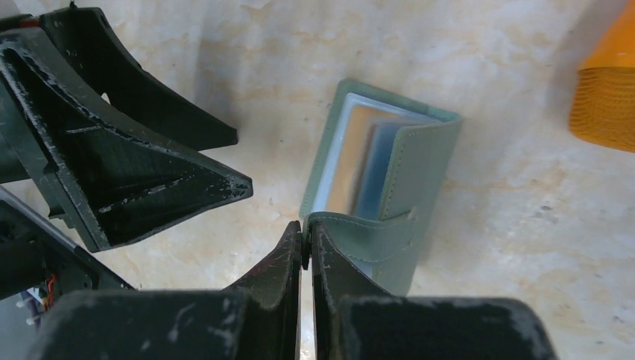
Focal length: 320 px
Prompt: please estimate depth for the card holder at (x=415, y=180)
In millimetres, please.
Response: Looks like 170 mm.

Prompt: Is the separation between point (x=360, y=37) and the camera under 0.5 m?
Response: Yes

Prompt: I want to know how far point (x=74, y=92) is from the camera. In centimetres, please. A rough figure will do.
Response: 12 cm from the camera.

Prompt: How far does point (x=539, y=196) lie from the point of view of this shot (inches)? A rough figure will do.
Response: Roughly 7 in from the viewpoint.

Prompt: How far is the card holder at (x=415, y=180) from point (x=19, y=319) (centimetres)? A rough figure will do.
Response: Looks like 60 cm.

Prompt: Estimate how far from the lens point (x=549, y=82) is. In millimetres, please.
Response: Estimated at 171 mm.

